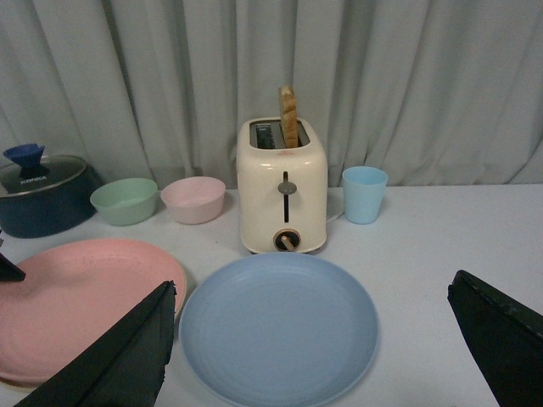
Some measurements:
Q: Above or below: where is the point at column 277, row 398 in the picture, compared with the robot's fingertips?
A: below
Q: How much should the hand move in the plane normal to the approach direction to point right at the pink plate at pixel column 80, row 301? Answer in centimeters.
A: left by 26.4cm / down by 26.2cm
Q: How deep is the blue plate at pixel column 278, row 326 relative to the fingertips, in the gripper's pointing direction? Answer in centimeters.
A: 20.5cm
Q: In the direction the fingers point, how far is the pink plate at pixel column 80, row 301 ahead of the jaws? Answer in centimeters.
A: 24.7cm
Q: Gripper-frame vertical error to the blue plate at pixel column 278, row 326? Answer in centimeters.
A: down by 26.0cm
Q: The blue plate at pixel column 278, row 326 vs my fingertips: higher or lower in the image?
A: lower
